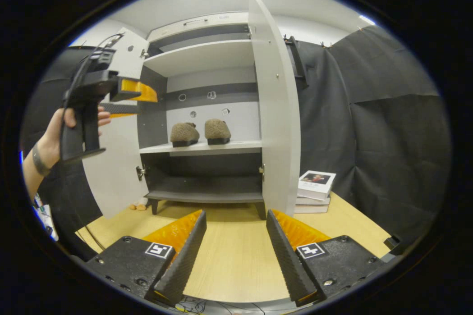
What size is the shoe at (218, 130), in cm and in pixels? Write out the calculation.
Physical span: about 7.3 cm
Endpoints: (205, 132), (229, 130)
Span in the image = sqrt((229 - 205)^2 + (132 - 130)^2) = 24 px
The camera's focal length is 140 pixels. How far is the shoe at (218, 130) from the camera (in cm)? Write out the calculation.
Distance from the camera = focal length * physical span / span in the image = 140 * 7.3 / 24 = 42.6 cm
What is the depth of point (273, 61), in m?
0.200
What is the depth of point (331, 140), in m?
0.888
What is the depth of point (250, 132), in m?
0.699
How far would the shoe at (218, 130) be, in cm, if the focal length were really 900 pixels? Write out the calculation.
Distance from the camera = focal length * physical span / span in the image = 900 * 7.3 / 24 = 273.8 cm
